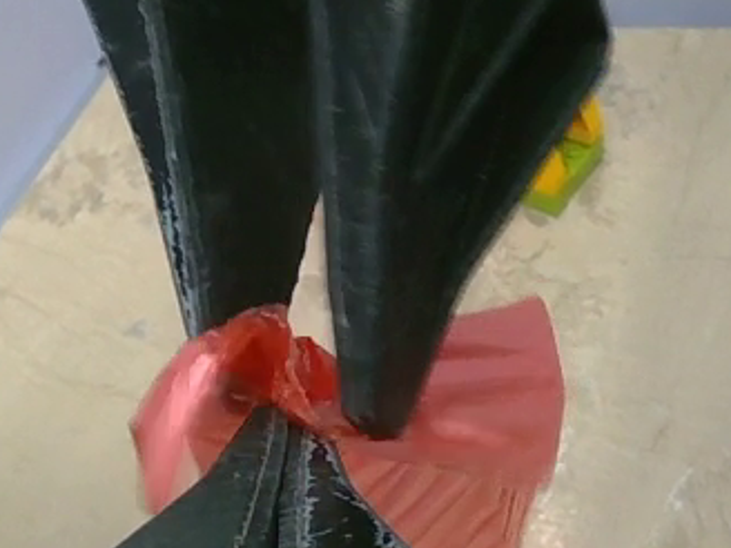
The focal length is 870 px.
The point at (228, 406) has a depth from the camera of 13.5 cm.
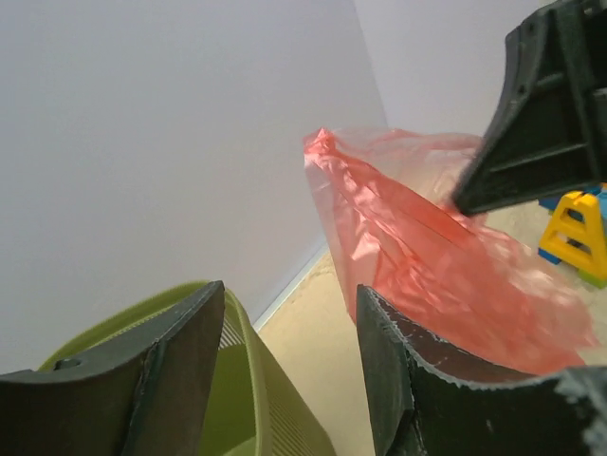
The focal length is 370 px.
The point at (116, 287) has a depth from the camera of 52.8 cm.
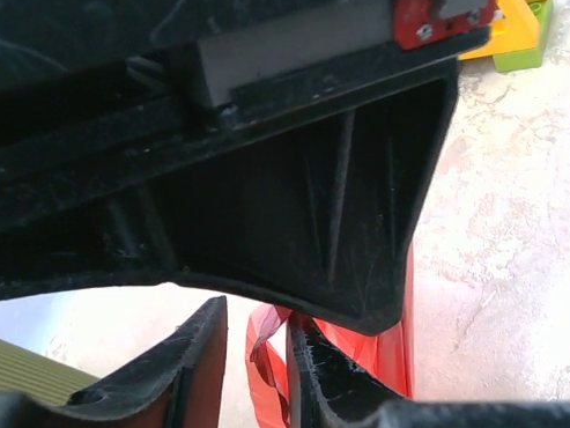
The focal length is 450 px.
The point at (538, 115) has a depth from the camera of 33.3 cm.
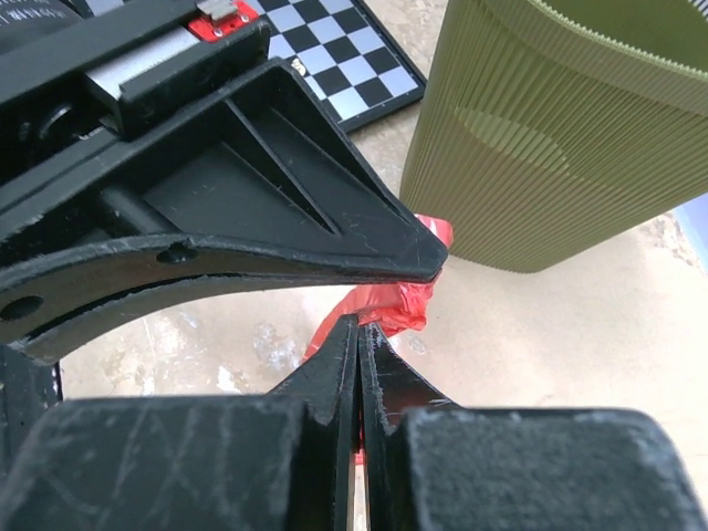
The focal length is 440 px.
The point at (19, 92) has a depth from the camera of 8.6 cm.
